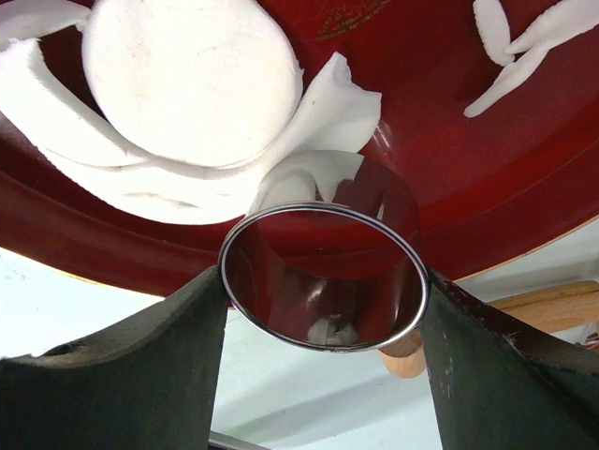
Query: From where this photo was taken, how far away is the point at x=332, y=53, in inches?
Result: 5.1 inches.
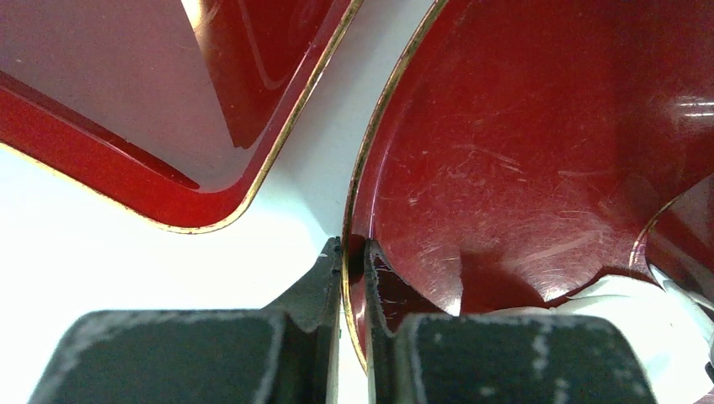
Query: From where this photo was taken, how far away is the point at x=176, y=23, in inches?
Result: 4.8 inches.
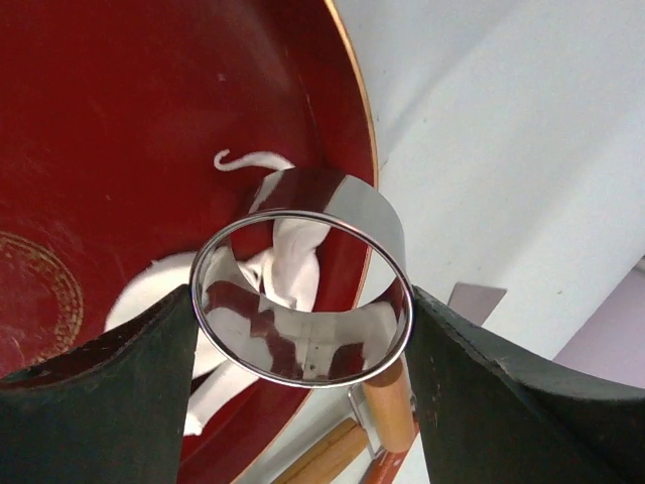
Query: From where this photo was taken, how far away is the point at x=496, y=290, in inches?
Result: 14.3 inches.
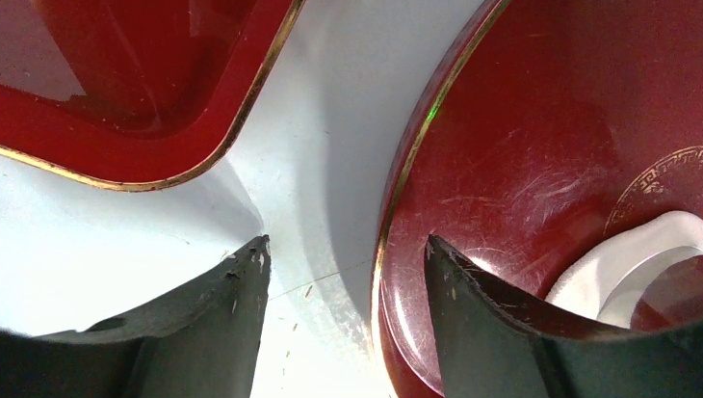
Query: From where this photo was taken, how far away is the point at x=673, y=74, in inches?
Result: 6.2 inches.
